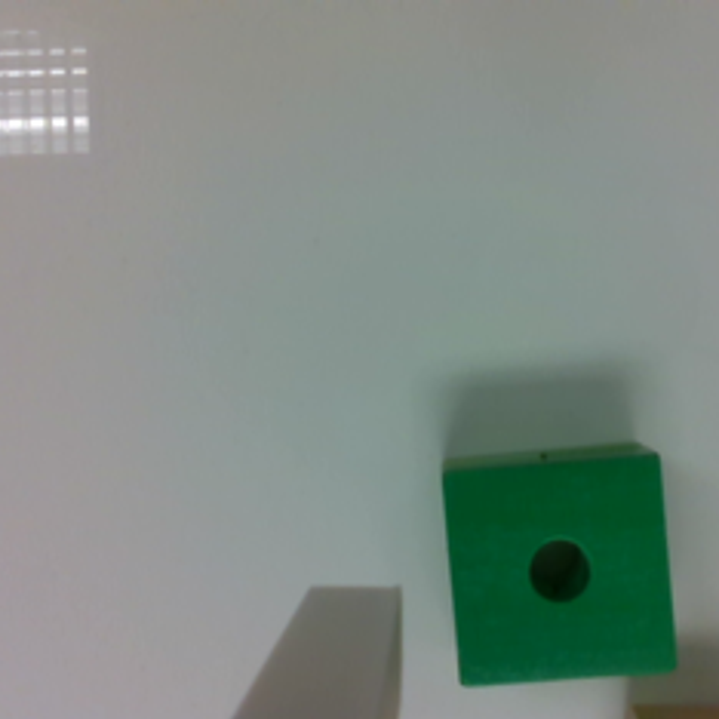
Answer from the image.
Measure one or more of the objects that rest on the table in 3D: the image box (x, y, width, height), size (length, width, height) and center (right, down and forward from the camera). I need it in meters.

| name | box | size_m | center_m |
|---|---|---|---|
| green cube | [442, 442, 234, 243] | [0.061, 0.059, 0.029] | [0.056, 0.056, 0.266] |

